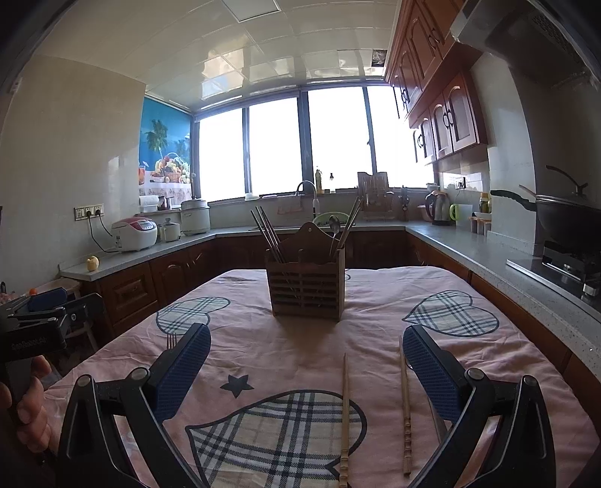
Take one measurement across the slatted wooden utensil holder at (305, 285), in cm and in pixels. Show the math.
Real span ≈ 17.6 cm
Edge pixels: (305, 223), (305, 315)
Span in the image = 315 - 223 = 92 px
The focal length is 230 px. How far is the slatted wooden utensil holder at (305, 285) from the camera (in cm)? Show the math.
Depth = focal length × real span / span in the image = 230 × 17.6 / 92 = 44.0 cm
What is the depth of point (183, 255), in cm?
132.0
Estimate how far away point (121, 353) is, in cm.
27.6
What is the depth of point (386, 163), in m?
1.930
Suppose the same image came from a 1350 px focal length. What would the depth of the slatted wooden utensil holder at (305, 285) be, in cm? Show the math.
Depth = focal length × real span / span in the image = 1350 × 17.6 / 92 = 258.3 cm
